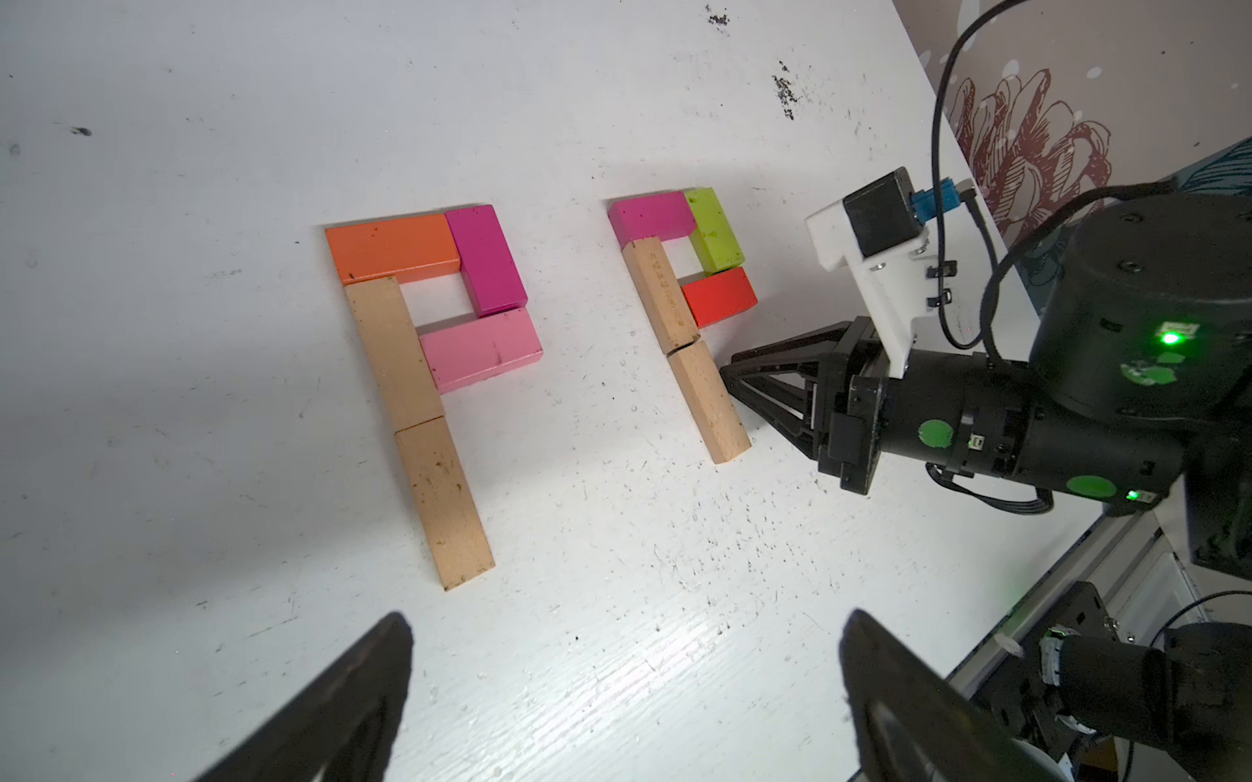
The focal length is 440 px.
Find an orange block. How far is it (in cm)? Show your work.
Position in the image: (390, 255)
Edges: (389, 219), (397, 282)
Span in the image = sqrt((397 - 389)^2 + (282 - 219)^2) = 64 px
Actual span ≈ 3.3 cm
Distance from the camera = focal length * actual span / span in the image = 440 * 3.3 / 64 = 22.7 cm
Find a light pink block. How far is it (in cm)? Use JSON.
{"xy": [484, 352], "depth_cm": 23.9}
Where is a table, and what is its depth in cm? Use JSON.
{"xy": [203, 170], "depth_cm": 22.1}
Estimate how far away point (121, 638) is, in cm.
17.0
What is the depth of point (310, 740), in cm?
6.6
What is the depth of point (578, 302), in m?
0.286
